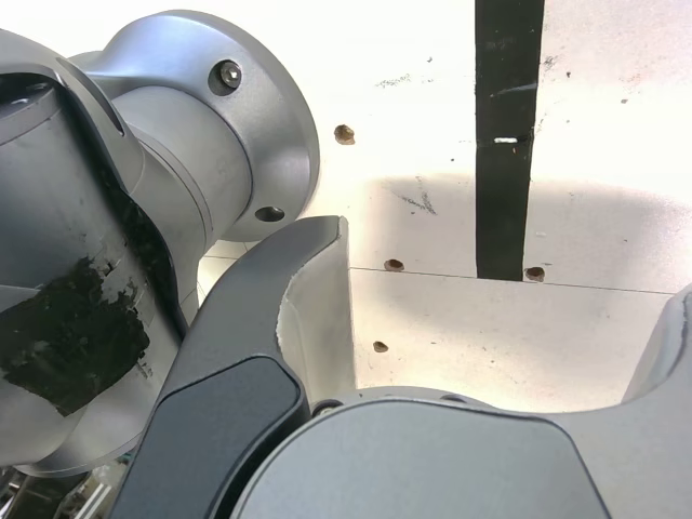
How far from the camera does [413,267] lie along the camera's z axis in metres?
0.208

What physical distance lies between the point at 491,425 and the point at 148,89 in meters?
0.160

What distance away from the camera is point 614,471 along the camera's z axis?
51mm

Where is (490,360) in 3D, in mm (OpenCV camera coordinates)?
(82, 56, 234)

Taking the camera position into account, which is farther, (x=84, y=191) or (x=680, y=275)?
(x=680, y=275)

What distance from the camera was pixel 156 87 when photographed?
15.7cm

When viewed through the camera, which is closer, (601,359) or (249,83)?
(249,83)

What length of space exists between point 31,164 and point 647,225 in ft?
0.637

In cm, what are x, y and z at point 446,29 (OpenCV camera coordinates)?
(3.4, -7.6, 13.9)

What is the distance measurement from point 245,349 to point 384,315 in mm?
167

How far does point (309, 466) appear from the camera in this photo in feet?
0.178

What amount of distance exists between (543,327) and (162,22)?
8.34 inches

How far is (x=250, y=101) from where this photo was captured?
160mm

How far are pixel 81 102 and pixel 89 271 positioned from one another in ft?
0.134

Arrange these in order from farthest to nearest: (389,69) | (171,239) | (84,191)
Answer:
1. (389,69)
2. (171,239)
3. (84,191)

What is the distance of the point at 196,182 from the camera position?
0.475ft

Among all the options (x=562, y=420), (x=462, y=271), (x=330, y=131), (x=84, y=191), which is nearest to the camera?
(x=562, y=420)

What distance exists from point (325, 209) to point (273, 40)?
7.5 centimetres

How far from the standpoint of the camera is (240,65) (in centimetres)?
15.5

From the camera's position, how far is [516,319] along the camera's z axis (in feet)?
0.685

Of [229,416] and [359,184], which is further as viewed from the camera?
[359,184]

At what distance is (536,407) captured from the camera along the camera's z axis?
0.813ft

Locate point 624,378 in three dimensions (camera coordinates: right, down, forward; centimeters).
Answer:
(14.2, 6.0, 21.1)
